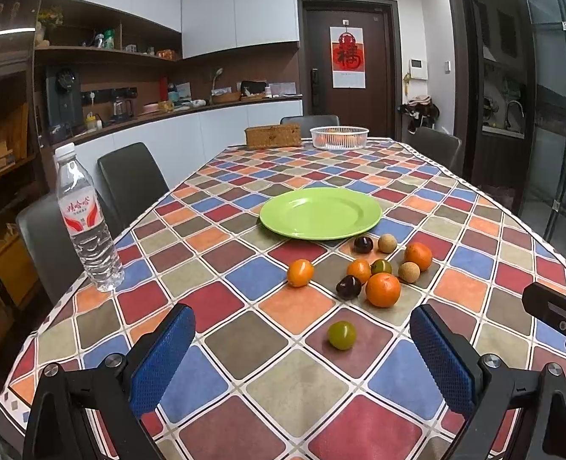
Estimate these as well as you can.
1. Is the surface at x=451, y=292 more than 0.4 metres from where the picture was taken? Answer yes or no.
no
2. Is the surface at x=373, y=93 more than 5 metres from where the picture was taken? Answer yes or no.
no
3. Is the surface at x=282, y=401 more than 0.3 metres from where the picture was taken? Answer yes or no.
no
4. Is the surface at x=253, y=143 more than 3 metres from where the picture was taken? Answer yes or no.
no
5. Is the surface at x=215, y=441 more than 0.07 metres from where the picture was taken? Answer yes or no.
yes
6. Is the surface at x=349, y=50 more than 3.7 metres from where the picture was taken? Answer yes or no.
no
